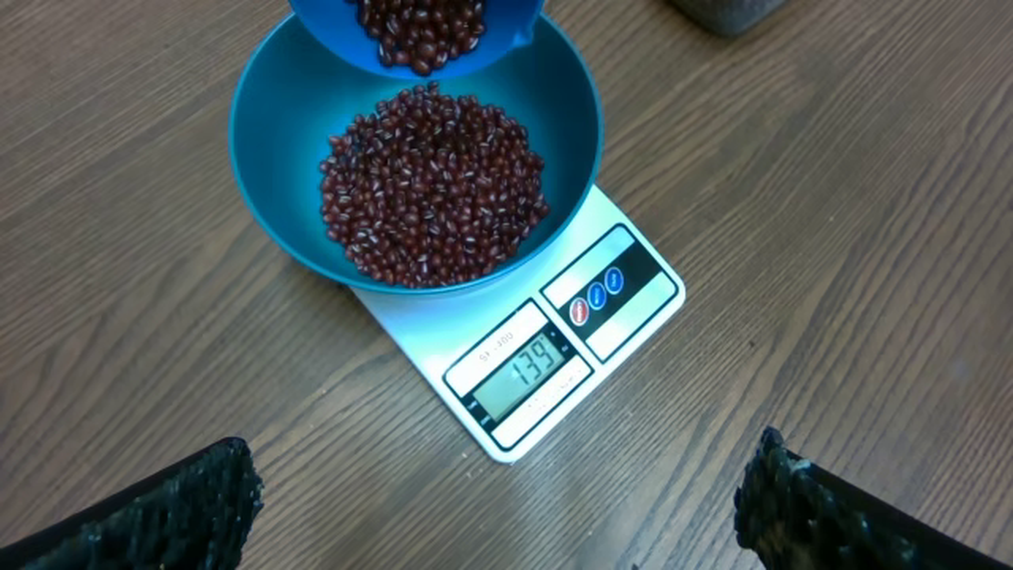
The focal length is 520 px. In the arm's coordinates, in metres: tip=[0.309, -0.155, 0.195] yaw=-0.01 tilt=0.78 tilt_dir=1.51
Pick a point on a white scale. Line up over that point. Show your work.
White scale: at (515, 342)
Spot straight below the gripper: (487, 460)
Offset right in the image ≈ 0.013 m
Offset up in the image ≈ 0.063 m
Image right, in the arm's axes = (cos(yaw), sin(yaw)) = (cos(-0.01), sin(-0.01)) = (1.000, -0.010)
Image up, in the arm's axes = (-sin(yaw), cos(yaw)) = (0.010, 1.000)
Move = offset right × image right + offset up × image up = 0.013 × (1.000, -0.010) + 0.063 × (0.010, 1.000) = (0.014, 0.063) m
Target = tip + move = (0.309, -0.155) + (0.014, 0.063) = (0.323, -0.092) m
Length of the move = √(0.014² + 0.063²) = 0.065 m
Lined up already (within 0.02 m)? 0.065 ≥ 0.02, so no
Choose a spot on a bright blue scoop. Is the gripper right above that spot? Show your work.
Bright blue scoop: at (515, 37)
Spot straight below the gripper: (487, 460)
Offset right in the image ≈ 0.004 m
Offset up in the image ≈ 0.149 m
Image right, in the arm's axes = (cos(yaw), sin(yaw)) = (cos(-0.01), sin(-0.01)) = (1.000, -0.010)
Image up, in the arm's axes = (-sin(yaw), cos(yaw)) = (0.010, 1.000)
Move = offset right × image right + offset up × image up = 0.004 × (1.000, -0.010) + 0.149 × (0.010, 1.000) = (0.005, 0.149) m
Target = tip + move = (0.309, -0.155) + (0.005, 0.149) = (0.314, -0.006) m
Length of the move = √(0.005² + 0.149²) = 0.149 m
Lined up (within 0.02 m)? 0.149 ≥ 0.02, so no
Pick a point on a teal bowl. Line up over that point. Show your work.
Teal bowl: at (304, 89)
Spot straight below the gripper: (487, 460)
Offset right in the image ≈ -0.102 m
Offset up in the image ≈ 0.183 m
Image right, in the arm's axes = (cos(yaw), sin(yaw)) = (cos(-0.01), sin(-0.01)) = (1.000, -0.010)
Image up, in the arm's axes = (-sin(yaw), cos(yaw)) = (0.010, 1.000)
Move = offset right × image right + offset up × image up = -0.102 × (1.000, -0.010) + 0.183 × (0.010, 1.000) = (-0.100, 0.184) m
Target = tip + move = (0.309, -0.155) + (-0.100, 0.184) = (0.209, 0.029) m
Length of the move = √((-0.100)² + 0.184²) = 0.209 m
Lined up already (within 0.02 m)? 0.209 ≥ 0.02, so no
